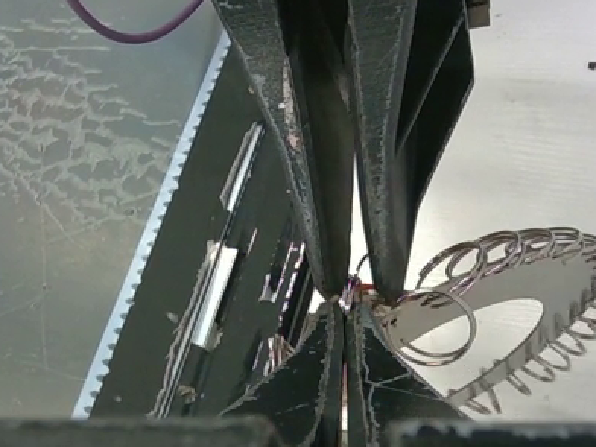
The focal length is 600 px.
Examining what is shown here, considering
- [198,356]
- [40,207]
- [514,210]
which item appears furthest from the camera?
[40,207]

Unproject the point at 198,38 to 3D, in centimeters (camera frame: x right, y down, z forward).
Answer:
(-8.2, -15.3, 50.9)

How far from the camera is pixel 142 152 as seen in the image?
0.476 m

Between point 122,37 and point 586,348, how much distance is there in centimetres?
44.5

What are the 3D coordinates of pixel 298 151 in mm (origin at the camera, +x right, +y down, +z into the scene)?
(0, -17, 144)

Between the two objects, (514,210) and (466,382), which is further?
(514,210)

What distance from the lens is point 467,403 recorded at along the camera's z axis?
31.7cm

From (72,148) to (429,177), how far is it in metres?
0.403

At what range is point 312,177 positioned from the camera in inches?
5.71

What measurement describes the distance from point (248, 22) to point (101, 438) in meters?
0.120

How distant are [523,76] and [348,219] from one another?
0.943 feet

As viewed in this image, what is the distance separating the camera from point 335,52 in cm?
15.1

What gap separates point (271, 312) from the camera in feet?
1.265

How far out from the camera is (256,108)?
0.455 meters

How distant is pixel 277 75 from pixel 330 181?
0.098 ft

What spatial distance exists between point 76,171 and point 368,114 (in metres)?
0.402

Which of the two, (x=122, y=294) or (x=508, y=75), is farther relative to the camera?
(x=122, y=294)

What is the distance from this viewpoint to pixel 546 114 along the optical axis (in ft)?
1.241

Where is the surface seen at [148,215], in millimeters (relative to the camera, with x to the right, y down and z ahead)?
(-109, -6, 449)

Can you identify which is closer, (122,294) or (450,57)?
(450,57)

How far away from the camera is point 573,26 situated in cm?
39.8

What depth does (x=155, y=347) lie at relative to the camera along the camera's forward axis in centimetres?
40.1

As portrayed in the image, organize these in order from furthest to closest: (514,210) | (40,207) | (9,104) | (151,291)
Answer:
(9,104)
(40,207)
(151,291)
(514,210)
